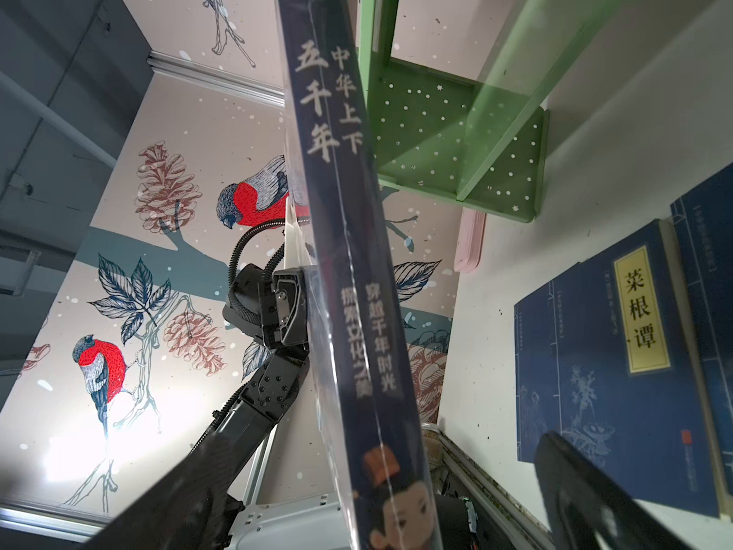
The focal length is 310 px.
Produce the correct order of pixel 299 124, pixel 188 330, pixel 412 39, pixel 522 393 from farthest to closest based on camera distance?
pixel 188 330 > pixel 412 39 > pixel 522 393 > pixel 299 124

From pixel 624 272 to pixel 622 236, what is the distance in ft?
0.167

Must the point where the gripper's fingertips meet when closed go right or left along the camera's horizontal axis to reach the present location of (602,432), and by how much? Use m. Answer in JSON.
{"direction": "right", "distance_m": 0.185}

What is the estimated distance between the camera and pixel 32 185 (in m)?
2.484

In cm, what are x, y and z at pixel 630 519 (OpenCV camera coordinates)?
(5.4, 4.7, 6.0)

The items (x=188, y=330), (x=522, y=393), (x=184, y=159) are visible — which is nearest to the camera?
(x=522, y=393)

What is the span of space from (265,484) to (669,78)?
913 mm

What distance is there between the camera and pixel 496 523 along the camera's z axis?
372mm

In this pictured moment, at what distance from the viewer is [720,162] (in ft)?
0.673

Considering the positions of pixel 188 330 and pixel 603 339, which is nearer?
pixel 603 339

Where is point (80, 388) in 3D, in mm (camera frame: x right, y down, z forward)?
(-642, 239, 744)

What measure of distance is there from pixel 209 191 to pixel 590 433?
915mm

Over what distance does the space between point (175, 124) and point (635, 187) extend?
1030 millimetres

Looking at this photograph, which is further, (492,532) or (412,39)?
(412,39)

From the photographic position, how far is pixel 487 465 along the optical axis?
1.413 feet

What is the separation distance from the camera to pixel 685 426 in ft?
0.594

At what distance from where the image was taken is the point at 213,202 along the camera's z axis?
2.774ft

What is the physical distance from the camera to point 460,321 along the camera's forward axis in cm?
67.9

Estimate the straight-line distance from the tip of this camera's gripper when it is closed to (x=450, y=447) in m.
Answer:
0.564

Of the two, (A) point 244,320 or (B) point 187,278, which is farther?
(B) point 187,278

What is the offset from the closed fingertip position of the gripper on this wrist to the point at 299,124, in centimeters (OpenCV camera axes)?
(-2.1, -8.5, -1.6)

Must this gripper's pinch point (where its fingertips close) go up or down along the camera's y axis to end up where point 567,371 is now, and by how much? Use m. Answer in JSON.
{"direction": "down", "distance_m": 0.039}

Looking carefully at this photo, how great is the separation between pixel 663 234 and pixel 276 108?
36.73 inches

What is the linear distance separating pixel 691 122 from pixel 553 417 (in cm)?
26.9

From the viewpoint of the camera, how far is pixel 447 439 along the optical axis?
0.604 m

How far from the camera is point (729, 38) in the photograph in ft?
0.711

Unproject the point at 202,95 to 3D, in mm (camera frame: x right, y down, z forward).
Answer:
(-459, -475, 896)
